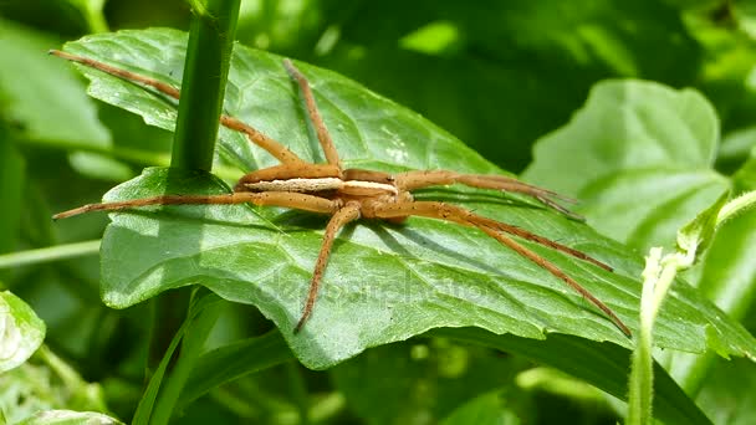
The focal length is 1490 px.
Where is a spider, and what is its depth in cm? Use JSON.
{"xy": [353, 189], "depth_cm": 15.8}
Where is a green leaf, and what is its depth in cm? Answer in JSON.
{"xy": [634, 160], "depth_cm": 19.5}
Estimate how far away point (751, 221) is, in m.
0.170
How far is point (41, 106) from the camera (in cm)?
24.3
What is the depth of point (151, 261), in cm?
12.6
